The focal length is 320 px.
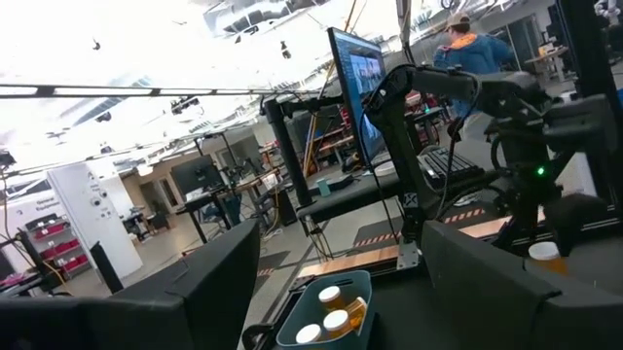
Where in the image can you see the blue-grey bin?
[326,311]

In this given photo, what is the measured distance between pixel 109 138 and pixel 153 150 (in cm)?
64.3

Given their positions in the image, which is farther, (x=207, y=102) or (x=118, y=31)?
(x=207, y=102)

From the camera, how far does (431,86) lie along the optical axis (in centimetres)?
53.9

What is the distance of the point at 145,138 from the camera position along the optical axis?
511.9 centimetres

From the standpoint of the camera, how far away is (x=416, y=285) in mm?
659

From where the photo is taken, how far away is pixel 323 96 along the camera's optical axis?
1238 millimetres

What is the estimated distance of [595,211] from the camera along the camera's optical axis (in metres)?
0.397

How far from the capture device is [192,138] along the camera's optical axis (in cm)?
519.6

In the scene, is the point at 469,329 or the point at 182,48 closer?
the point at 469,329

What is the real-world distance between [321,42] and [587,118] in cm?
472.7

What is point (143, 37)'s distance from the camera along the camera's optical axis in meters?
3.485

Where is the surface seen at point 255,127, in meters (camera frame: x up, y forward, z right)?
(0.830, 5.223, -0.973)

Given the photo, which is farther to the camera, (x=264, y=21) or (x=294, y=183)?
(x=264, y=21)

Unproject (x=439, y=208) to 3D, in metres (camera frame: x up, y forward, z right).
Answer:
(-0.065, 0.671, 0.267)

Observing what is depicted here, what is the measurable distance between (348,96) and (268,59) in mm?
4359

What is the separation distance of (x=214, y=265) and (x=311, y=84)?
16.772ft

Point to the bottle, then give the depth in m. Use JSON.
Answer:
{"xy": [545, 255], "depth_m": 0.489}

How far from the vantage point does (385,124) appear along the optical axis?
64.2 cm
